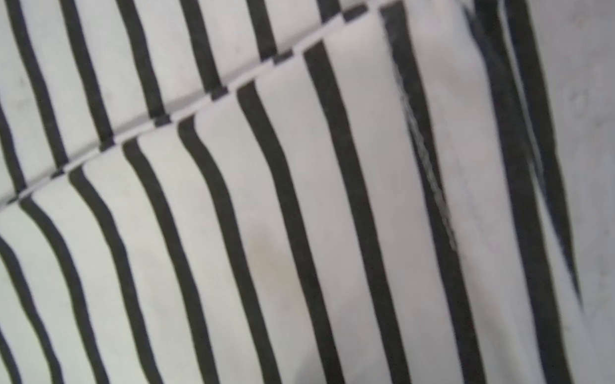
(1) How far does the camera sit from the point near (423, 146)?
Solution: approximately 0.085 m
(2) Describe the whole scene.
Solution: White fabric with dark stripes fills most of the view, with a folded edge or seam running diagonally across the upper left. The stripes run mostly up and down, curving in places, and there are narrow folds on the right. A plain pale surface shows along the right side, and the image is slightly blurry.
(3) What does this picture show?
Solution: It shows a close-up of white cloth with dark stripes, with folds or seams in it, next to a plain pale area.
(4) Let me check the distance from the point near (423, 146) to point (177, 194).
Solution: approximately 0.071 m
